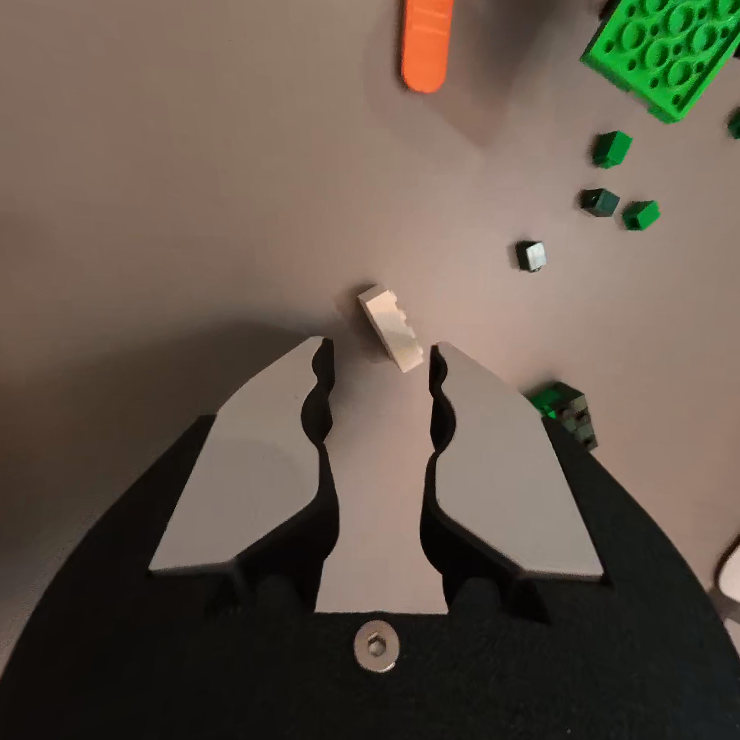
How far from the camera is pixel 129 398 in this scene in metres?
0.151

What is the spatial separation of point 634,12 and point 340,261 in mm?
105

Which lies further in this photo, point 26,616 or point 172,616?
point 26,616

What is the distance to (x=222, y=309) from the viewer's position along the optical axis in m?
0.148

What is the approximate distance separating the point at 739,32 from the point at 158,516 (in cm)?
17.2

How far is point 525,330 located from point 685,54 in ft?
0.332

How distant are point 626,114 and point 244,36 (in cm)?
14.5

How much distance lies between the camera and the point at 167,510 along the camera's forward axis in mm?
71

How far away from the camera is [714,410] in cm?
22.1

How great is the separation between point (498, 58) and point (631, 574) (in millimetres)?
164

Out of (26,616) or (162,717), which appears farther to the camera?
(26,616)

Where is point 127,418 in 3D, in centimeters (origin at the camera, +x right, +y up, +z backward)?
(-9.2, -1.9, -15.3)

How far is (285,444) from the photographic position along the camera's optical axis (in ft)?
0.279

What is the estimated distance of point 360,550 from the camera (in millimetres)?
199

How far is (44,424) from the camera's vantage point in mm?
147

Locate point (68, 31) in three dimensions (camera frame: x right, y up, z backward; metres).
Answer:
(-0.085, 0.096, -0.115)

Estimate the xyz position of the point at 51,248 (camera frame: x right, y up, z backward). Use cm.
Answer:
(-10.3, 3.9, -13.1)

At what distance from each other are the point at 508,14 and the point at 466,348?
0.394ft

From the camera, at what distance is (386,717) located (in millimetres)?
43

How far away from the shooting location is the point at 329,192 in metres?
0.143
